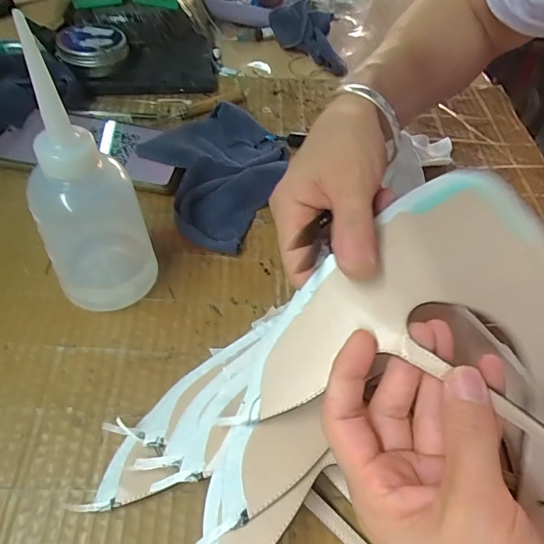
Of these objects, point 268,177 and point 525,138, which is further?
point 525,138

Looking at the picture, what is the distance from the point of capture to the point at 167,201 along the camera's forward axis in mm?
365

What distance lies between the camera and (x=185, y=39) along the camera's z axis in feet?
1.615

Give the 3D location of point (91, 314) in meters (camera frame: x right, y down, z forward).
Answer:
(-0.122, 0.029, 0.294)

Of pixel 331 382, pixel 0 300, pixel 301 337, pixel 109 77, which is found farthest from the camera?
pixel 109 77

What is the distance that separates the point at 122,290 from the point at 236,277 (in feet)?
0.268

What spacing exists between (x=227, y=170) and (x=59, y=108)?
165 mm

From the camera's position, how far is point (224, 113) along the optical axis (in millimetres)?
402

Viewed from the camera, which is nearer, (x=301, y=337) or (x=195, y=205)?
(x=301, y=337)

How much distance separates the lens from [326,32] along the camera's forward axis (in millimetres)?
529

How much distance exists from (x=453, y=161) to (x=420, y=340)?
279mm

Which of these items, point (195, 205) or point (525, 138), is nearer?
point (195, 205)

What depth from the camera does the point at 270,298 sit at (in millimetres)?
316

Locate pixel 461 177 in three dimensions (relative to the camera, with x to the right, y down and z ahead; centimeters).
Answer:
(11.9, -6.0, 27.4)

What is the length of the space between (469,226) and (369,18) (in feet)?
1.677

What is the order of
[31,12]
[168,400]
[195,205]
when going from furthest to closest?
[31,12] → [195,205] → [168,400]

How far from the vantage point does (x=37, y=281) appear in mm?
307

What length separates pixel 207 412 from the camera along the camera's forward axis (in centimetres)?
24.3

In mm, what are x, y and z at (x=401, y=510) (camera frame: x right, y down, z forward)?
(50, 92, 169)

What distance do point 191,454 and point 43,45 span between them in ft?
1.486

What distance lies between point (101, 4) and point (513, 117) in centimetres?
46.1

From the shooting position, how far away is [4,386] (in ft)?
0.861

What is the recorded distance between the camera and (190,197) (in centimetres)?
34.7
